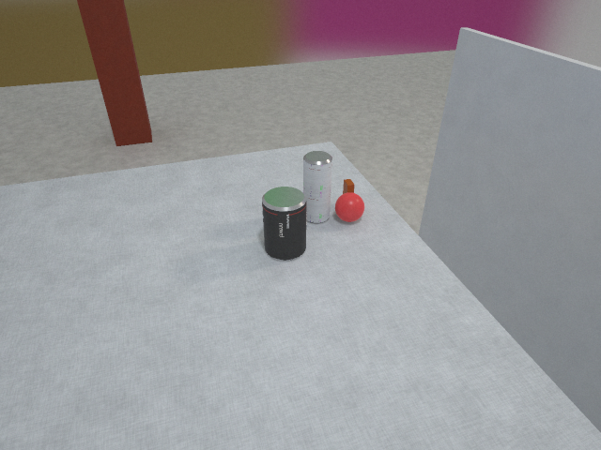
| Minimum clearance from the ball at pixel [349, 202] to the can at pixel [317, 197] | 1 centimeter |
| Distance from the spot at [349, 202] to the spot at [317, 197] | 6 centimeters |
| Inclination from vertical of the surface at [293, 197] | 90° |
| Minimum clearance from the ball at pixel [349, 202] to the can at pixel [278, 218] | 9 centimeters |
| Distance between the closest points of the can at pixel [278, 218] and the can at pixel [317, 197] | 5 centimeters |
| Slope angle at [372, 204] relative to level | 0° |
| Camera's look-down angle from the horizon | 35° |
